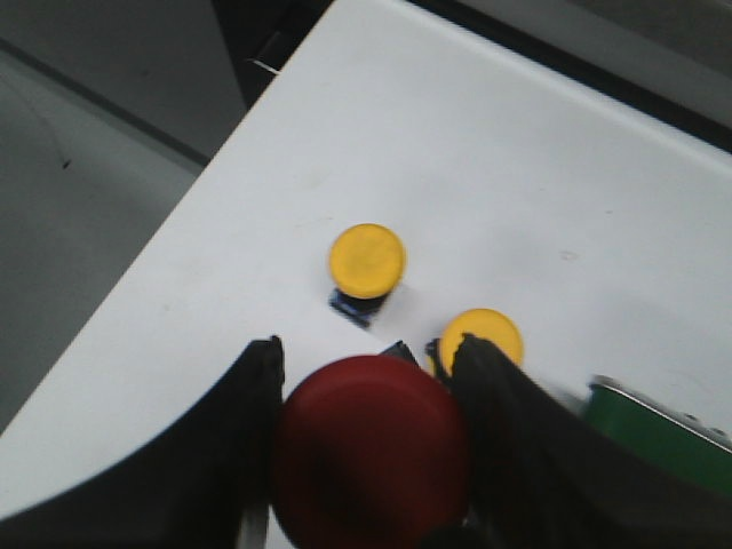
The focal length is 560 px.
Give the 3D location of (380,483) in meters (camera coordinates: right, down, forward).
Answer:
(0.002, 0.042, 0.100)

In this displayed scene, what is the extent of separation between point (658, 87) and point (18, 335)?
3.727 feet

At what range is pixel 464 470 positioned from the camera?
104 millimetres

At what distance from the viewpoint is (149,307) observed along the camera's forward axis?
0.338 metres

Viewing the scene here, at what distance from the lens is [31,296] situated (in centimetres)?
109.8

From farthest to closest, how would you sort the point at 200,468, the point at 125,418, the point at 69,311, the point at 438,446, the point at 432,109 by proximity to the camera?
the point at 69,311
the point at 432,109
the point at 125,418
the point at 438,446
the point at 200,468

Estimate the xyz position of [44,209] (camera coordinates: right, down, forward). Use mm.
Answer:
(-662, -80, 1160)

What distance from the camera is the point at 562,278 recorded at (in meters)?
0.345

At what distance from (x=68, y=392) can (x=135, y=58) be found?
0.667m

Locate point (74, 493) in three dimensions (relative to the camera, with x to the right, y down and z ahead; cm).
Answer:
(-3.5, 2.9, 6.7)

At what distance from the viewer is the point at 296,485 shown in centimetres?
10.2

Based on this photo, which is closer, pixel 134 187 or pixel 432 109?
pixel 432 109

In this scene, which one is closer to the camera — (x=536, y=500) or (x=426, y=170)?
(x=536, y=500)

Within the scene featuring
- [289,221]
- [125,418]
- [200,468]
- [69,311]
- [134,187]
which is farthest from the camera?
[134,187]

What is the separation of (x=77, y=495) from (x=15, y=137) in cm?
138.1

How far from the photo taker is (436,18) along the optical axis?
407 millimetres

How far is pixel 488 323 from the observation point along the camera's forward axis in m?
0.263

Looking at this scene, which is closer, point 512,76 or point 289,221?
point 289,221

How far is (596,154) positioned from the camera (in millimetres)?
372

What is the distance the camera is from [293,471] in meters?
0.103

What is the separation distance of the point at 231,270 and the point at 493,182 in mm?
177

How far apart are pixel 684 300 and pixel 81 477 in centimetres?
36.1

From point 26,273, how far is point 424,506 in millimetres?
1221
